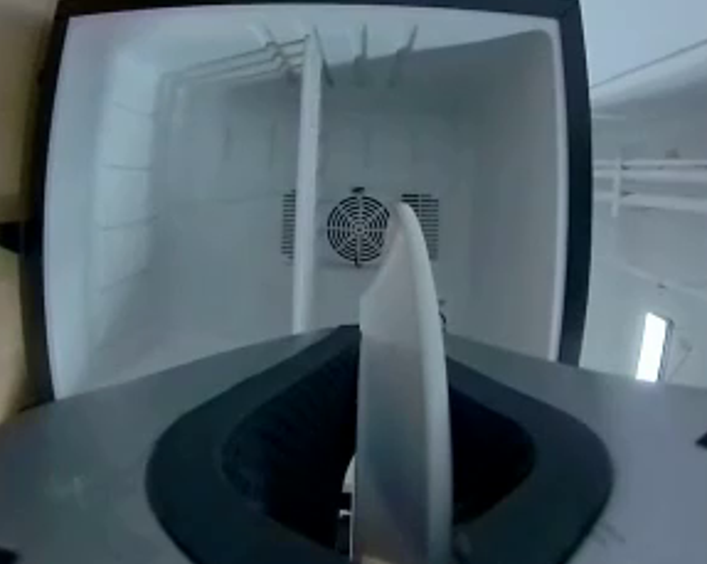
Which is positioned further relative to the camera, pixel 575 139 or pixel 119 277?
pixel 119 277

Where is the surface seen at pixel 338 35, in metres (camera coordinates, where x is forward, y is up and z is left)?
(0.249, 0.193, 0.013)

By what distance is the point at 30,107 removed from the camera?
24.2cm

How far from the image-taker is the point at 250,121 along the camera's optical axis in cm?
40.9

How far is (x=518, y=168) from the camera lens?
29.0 centimetres

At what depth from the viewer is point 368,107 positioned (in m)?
0.404

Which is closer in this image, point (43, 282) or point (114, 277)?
point (43, 282)

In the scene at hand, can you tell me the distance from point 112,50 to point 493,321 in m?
0.438

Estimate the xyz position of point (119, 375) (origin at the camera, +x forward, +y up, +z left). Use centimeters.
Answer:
(36.0, -10.8, 23.2)

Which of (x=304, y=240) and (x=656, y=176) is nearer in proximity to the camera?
(x=304, y=240)

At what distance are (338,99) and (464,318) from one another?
0.305m

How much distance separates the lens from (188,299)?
458 millimetres

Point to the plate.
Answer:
(400, 355)

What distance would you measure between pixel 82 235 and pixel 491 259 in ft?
1.284

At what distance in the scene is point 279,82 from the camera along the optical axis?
1.213 feet

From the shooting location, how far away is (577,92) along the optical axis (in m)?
0.219

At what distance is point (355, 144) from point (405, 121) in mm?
66

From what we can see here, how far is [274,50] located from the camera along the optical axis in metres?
0.282
